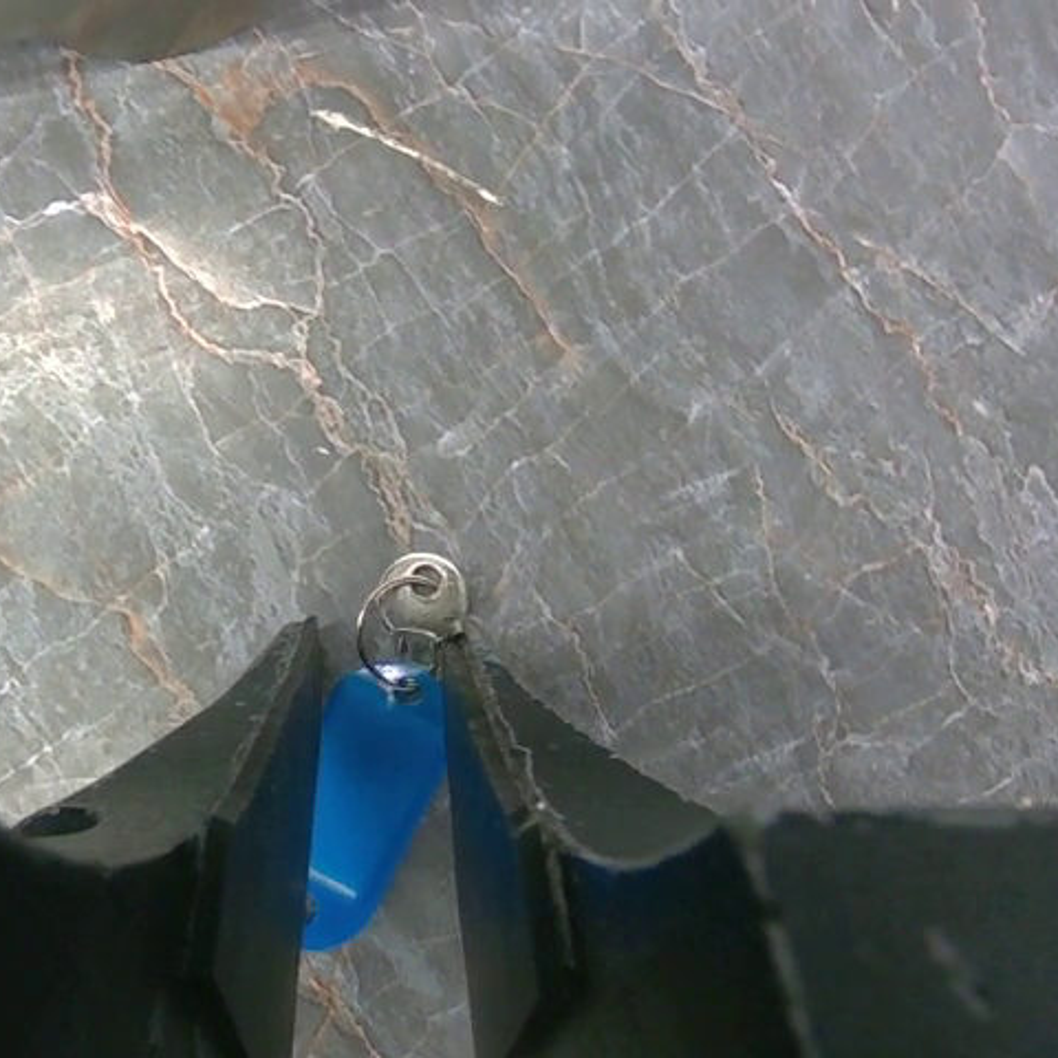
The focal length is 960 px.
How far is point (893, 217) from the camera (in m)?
0.165
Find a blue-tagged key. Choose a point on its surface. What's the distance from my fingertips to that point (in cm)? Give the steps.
Where the fingertips would meet: at (379, 639), depth: about 15.0 cm
Blue-tagged key: at (384, 706), depth: about 15.1 cm
Forward = object depth - fingertip depth = 15.1 - 15.0 = 0.1 cm
Right of the fingertips: about 0.1 cm
Down from the fingertips: about 1.1 cm
Distance = sqrt(forward^2 + right^2 + down^2) = sqrt(0.1^2 + 0.1^2 + 1.1^2) = 1.1 cm
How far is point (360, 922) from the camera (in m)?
0.147
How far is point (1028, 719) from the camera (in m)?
0.167
